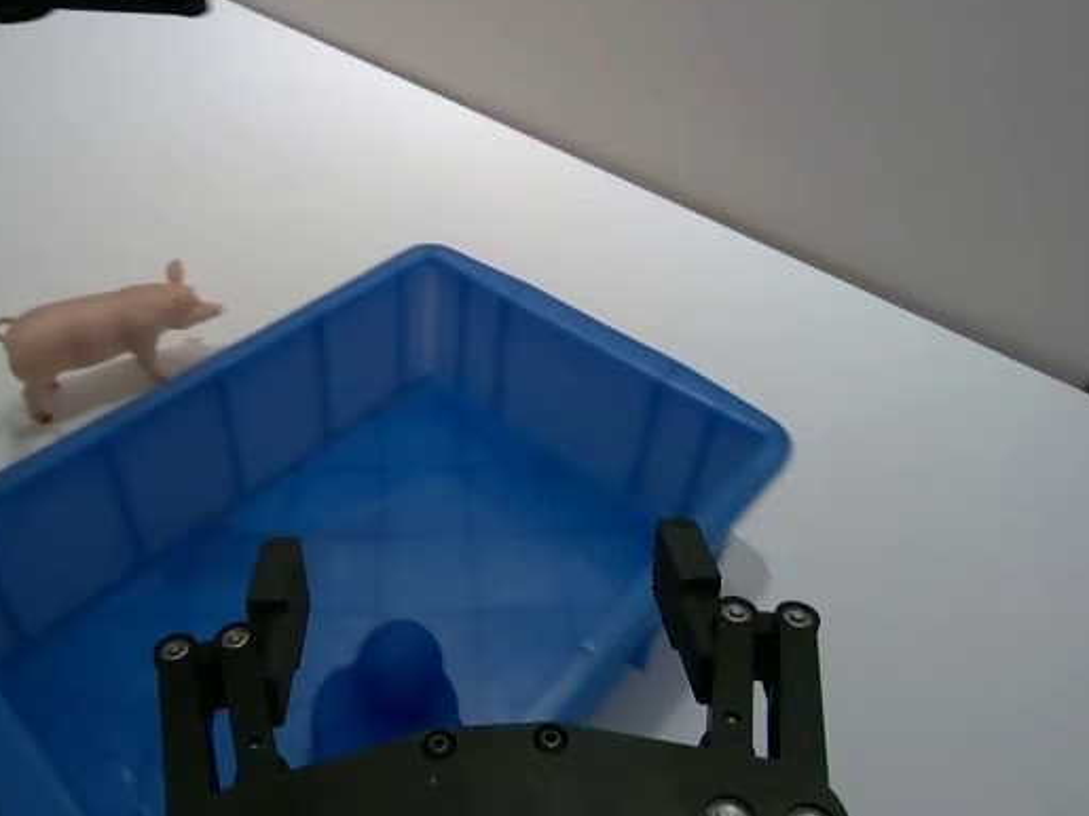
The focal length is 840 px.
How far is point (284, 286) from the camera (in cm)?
46.4
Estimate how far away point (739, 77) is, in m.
0.50
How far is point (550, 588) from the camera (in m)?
0.32
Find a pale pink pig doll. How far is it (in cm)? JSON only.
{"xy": [100, 335], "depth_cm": 36.1}
